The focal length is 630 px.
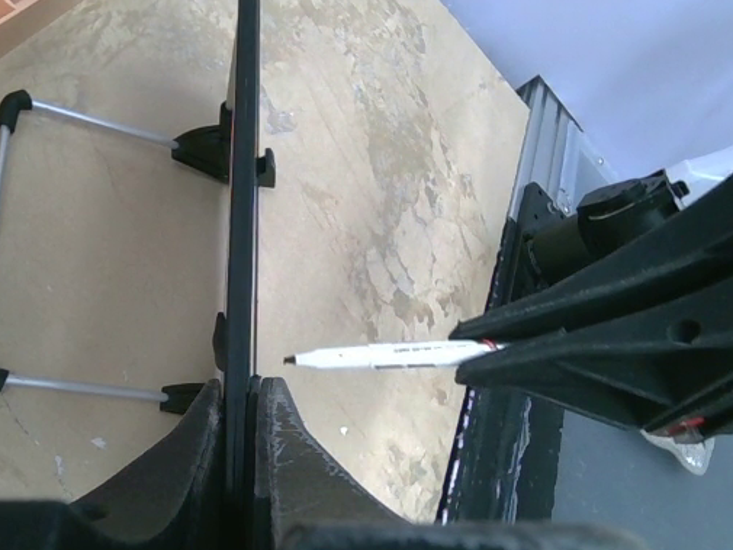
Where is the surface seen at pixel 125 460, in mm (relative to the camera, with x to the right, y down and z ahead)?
(-121, 93, 298)

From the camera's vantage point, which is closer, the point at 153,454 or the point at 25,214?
the point at 153,454

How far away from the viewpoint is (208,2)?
17.97 inches

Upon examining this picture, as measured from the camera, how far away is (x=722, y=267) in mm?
230

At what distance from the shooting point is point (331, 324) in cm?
43.2

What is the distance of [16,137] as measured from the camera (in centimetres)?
31.5

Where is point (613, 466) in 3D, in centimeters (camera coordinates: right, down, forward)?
(22.9, 18.0, 61.5)

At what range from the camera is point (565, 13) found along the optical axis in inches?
30.07

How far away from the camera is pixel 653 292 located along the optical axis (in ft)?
0.780

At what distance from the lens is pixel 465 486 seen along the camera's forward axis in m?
0.466

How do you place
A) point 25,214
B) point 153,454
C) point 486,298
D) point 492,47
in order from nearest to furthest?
point 153,454 < point 25,214 < point 486,298 < point 492,47

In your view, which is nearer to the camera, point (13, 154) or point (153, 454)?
point (153, 454)

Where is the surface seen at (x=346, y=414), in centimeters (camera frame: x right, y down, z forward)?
(-1.5, 9.2, 41.2)

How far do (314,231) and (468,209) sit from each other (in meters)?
0.210

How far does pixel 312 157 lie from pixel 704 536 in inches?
22.90

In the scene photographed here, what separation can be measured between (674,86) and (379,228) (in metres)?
0.494

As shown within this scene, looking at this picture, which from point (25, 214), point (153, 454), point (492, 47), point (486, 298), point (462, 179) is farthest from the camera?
point (492, 47)

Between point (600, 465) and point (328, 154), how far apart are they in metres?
0.377

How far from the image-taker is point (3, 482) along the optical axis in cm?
25.5

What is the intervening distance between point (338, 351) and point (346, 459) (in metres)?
0.177

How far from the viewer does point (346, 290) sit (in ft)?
1.486

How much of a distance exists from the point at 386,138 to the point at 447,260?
0.119 meters

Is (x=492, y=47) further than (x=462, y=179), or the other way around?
(x=492, y=47)
